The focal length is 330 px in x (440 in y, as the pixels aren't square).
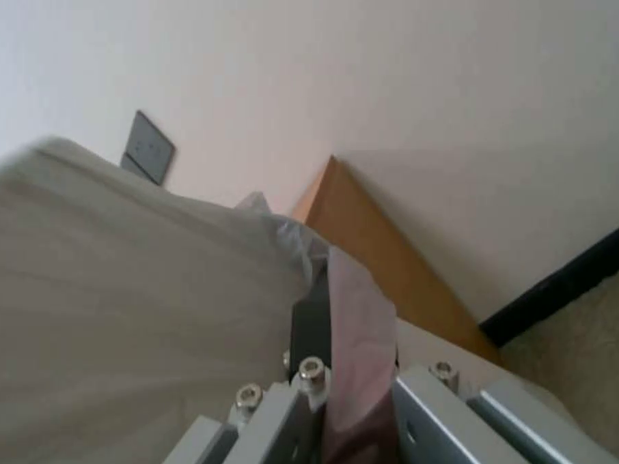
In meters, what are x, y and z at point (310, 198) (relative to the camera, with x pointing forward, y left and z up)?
(0.475, -0.002, 0.036)

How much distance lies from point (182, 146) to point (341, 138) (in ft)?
1.056

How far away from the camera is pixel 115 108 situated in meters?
0.662

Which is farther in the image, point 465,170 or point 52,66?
point 52,66

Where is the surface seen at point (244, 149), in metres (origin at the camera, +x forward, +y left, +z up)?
(0.626, 0.122, 0.116)

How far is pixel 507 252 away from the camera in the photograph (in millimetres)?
574

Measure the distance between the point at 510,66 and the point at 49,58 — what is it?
32.45 inches

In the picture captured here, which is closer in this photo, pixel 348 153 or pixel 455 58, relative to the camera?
pixel 455 58

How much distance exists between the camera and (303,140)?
0.587 meters

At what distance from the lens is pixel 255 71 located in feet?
1.836

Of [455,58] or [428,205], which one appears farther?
[428,205]

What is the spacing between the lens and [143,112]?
0.651m

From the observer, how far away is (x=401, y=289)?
490 millimetres

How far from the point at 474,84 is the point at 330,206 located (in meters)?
0.253

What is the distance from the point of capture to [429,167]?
1.795 feet

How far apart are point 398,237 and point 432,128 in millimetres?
142

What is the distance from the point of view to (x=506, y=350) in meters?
0.610

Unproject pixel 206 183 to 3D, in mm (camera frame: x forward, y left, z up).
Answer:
(681, 211, 75)

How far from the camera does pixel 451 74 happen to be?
483mm

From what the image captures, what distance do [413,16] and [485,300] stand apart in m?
0.411

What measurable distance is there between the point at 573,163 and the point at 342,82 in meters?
0.361
